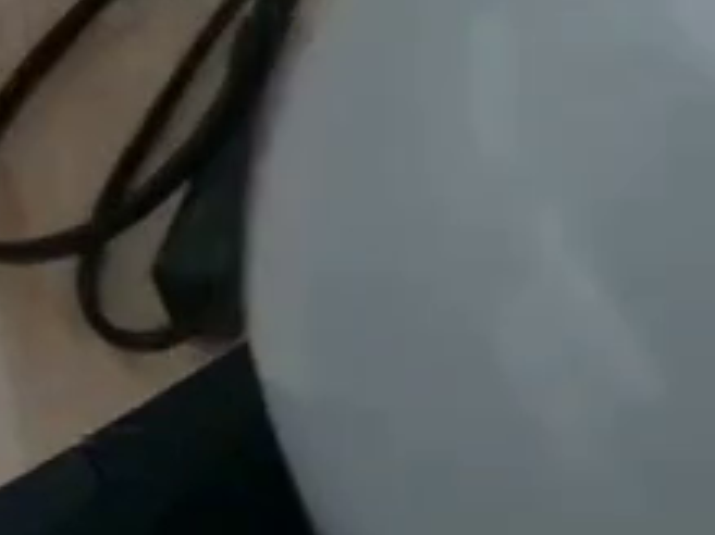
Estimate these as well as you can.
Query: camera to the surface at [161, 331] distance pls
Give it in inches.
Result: 8.1 inches.
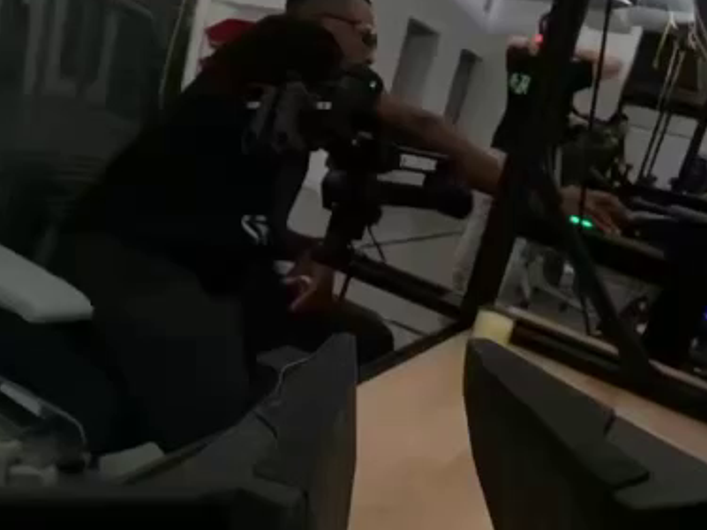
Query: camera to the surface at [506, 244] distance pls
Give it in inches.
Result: 31.1 inches.
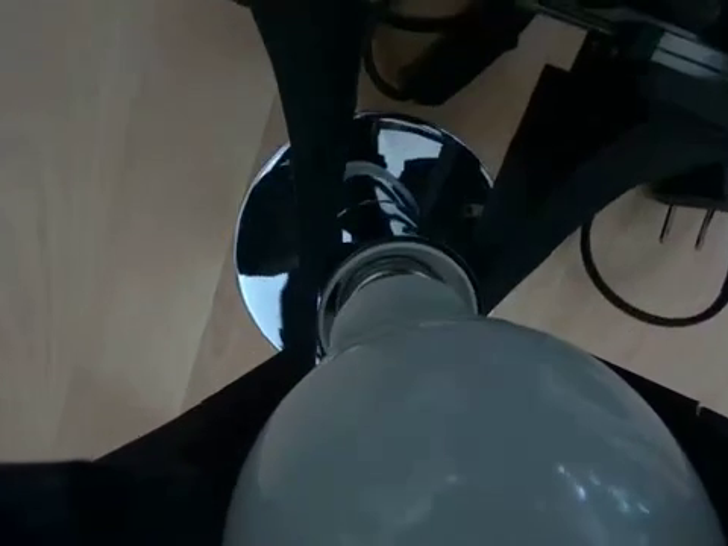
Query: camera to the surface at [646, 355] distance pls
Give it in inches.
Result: 8.5 inches.
